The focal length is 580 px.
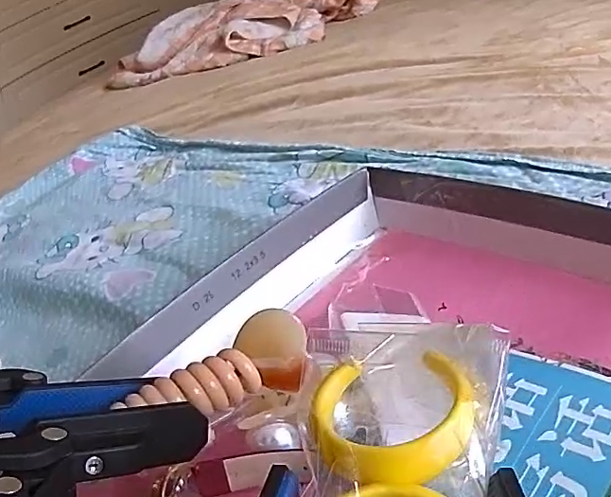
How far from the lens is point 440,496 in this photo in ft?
0.343

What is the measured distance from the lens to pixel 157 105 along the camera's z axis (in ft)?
2.671

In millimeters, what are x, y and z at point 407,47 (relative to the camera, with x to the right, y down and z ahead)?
(124, -265, 720)

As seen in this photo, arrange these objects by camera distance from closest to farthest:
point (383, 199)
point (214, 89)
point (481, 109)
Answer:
point (383, 199) < point (481, 109) < point (214, 89)

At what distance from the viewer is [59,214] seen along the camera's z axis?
513 millimetres

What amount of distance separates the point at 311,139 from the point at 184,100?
347 millimetres

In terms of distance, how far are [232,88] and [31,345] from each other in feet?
1.644

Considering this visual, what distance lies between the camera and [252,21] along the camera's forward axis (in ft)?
3.327

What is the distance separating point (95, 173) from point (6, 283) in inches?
7.20

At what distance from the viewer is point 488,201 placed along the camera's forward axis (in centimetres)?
27.6

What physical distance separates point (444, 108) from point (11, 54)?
201.1 cm

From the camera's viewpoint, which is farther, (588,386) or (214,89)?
(214,89)

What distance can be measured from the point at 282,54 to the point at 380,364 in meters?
0.813

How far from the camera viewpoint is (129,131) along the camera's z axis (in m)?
0.620

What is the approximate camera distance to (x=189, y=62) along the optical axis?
3.287 ft

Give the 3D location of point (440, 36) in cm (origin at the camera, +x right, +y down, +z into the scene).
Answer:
(17.6, -29.9, 75.6)

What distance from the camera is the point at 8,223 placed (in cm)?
54.3

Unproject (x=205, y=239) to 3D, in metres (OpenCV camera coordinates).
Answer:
(-0.063, -0.006, 0.366)

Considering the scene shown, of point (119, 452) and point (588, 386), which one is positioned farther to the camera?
point (588, 386)

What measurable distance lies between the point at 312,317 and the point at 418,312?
0.051m

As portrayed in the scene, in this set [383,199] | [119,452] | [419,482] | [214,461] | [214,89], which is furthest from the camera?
[214,89]

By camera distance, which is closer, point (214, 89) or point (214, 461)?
point (214, 461)

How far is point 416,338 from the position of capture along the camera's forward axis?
14.9 centimetres
